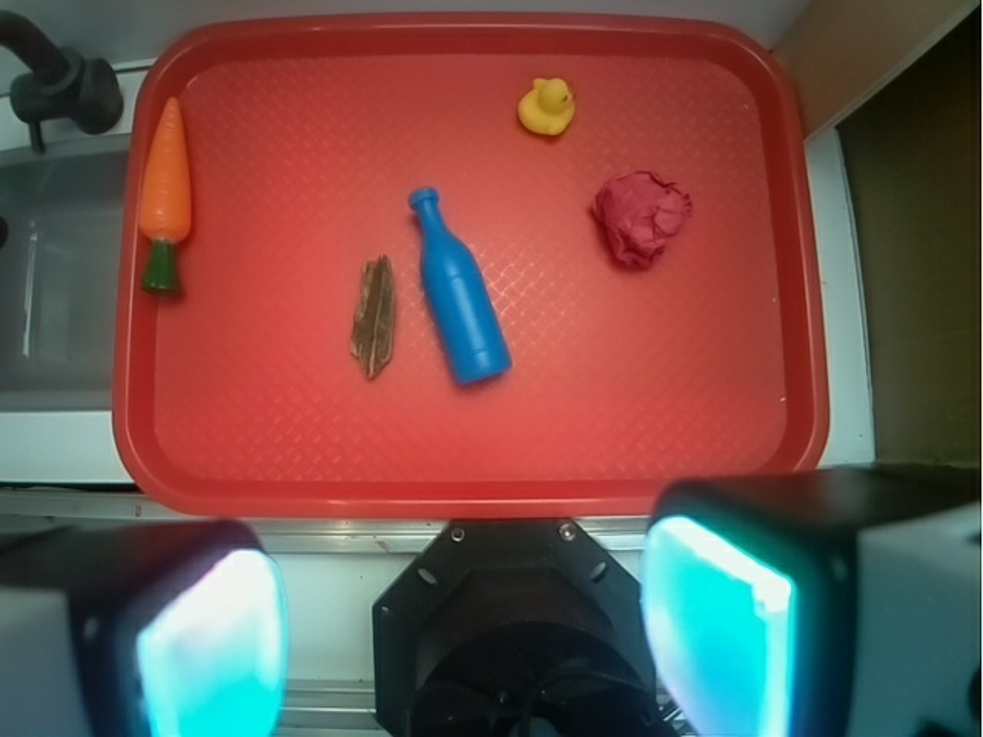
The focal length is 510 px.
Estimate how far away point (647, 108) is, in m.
0.317
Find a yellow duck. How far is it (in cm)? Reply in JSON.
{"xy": [544, 108], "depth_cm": 30.5}
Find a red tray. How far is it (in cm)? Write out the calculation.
Location: (461, 461)
Endpoints: (122, 266), (816, 266)
Apparent span = 816 - 122 = 694 px
Real span ~ 41.8 cm
Depth = focal length * real span / apparent span = 510 * 41.8 / 694 = 30.7 cm
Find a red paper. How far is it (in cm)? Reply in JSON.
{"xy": [641, 218], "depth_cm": 29.4}
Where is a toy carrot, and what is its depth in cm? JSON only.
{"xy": [166, 192], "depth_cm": 29.2}
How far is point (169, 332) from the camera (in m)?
0.301
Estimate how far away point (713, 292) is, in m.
0.306
